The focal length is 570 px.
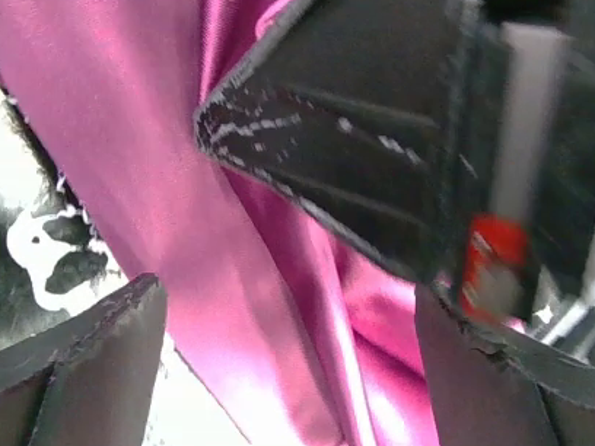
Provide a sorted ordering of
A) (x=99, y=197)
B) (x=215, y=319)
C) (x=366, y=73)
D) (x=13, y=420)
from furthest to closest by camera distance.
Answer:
(x=215, y=319), (x=99, y=197), (x=366, y=73), (x=13, y=420)

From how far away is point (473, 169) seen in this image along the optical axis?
8.1cm

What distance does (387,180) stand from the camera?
105mm

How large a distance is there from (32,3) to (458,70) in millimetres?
98

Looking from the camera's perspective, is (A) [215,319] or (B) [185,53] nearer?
(B) [185,53]

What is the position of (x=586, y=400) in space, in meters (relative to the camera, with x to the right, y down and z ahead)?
(0.037, 0.023, 0.072)

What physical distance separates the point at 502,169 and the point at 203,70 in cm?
9.3

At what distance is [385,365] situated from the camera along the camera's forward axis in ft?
0.626

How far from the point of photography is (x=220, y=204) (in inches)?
6.14

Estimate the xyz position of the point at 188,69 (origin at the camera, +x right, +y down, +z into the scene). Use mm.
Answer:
(-28, -40, 146)

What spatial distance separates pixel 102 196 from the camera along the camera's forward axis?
0.476 ft

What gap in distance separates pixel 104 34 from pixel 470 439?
0.117 m

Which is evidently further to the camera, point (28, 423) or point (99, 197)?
point (99, 197)

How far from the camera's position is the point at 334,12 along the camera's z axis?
99mm

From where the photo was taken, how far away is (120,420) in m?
0.110

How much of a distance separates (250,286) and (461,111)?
0.331 ft

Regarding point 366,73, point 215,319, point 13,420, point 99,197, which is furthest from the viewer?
point 215,319

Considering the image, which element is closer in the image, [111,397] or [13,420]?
[13,420]

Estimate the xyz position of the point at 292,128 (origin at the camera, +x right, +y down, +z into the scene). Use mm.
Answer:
(-1, -19, 117)

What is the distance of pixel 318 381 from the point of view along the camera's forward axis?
0.185 meters

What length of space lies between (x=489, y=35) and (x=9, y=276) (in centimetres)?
12.7

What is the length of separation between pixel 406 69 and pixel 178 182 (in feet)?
0.250

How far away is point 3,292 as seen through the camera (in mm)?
144
